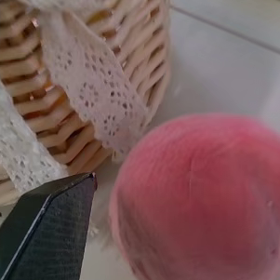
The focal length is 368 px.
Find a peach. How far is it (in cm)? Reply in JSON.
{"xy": [213, 222], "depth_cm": 11.0}
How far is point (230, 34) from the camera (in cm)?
25.7
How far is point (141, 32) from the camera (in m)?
0.155
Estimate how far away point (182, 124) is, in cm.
12.1
